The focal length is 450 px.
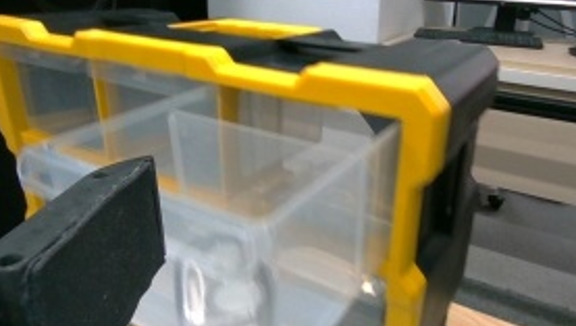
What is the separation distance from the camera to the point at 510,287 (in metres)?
1.456

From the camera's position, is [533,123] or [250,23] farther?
[533,123]

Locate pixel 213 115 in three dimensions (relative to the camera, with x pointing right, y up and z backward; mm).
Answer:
(-44, 29, -274)

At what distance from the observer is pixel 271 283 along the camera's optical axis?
5.69 inches

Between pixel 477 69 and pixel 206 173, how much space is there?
0.168 metres

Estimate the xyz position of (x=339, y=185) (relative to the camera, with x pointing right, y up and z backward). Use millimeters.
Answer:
(20, -8, -166)

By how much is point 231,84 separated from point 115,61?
0.349 ft

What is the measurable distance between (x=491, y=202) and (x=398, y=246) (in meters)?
1.886

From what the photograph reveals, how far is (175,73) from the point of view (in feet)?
0.931

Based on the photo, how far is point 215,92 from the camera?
0.270 metres

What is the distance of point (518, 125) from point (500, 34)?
0.398 meters

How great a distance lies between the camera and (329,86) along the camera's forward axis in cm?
21.9

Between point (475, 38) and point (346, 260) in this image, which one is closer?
point (346, 260)

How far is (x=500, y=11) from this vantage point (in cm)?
157.9

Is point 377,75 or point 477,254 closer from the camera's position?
point 377,75

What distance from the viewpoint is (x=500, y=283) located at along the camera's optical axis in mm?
1480

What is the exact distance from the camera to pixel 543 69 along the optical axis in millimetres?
1179

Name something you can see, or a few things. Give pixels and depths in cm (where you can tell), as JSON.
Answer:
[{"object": "drawer", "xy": [227, 206]}, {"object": "box", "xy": [344, 82], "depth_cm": 21.4}]
